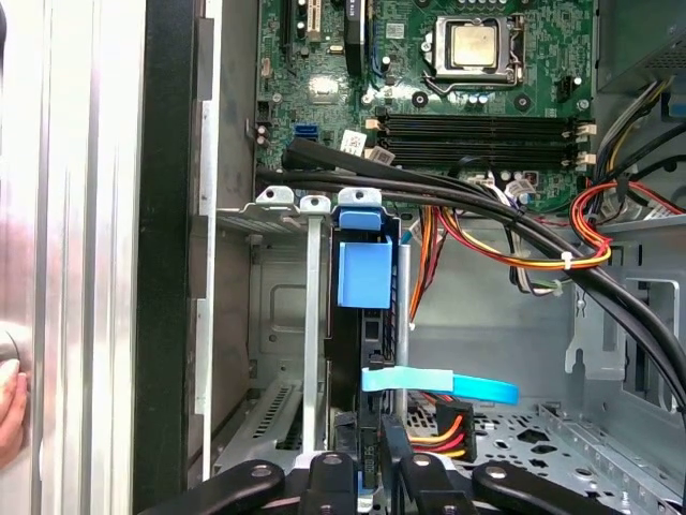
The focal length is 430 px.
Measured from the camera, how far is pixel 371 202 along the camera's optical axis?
168 millimetres

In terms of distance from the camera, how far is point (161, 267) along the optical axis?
15.6 cm

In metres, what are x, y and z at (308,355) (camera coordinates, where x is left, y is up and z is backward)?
(0.015, -0.038, -0.175)

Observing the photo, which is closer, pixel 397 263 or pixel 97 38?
pixel 397 263

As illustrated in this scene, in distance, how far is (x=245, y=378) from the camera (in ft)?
1.01

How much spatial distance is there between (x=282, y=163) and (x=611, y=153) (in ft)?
0.76

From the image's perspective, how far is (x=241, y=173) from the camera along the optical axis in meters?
0.29

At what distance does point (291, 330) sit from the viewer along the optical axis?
1.070 feet

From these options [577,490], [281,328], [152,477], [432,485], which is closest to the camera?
[432,485]

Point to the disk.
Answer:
(364, 312)

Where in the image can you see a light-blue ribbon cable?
(438, 384)

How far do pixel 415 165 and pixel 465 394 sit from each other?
189 mm

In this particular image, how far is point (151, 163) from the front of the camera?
6.16 inches

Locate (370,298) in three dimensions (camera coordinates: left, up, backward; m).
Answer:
(-0.011, -0.014, -0.170)

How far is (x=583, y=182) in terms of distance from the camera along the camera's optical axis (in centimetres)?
30.1

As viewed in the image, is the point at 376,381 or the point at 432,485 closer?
the point at 432,485

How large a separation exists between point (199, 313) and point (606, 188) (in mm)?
263

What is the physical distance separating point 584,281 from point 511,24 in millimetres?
199

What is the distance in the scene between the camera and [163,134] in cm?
15.6
